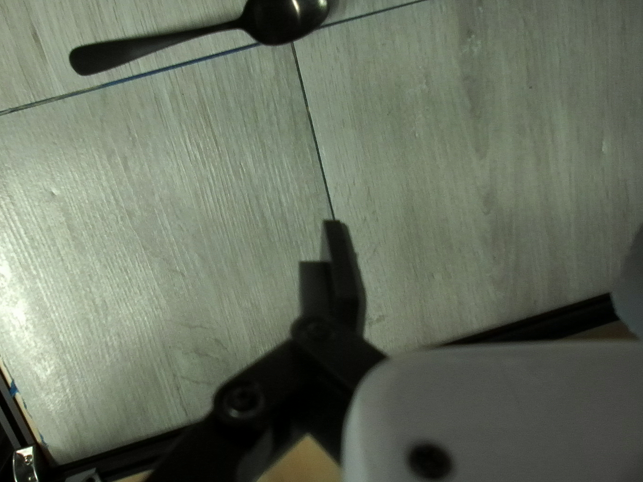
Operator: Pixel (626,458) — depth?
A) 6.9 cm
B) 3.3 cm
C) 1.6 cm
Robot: A)
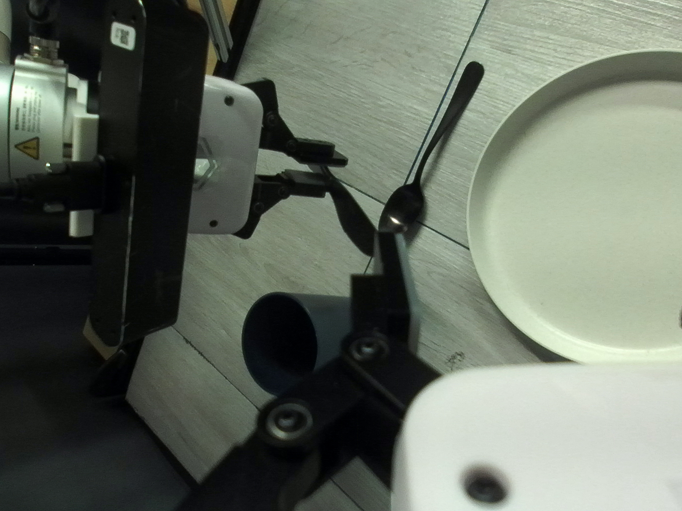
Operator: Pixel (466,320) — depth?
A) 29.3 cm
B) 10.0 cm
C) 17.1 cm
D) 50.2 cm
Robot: D)
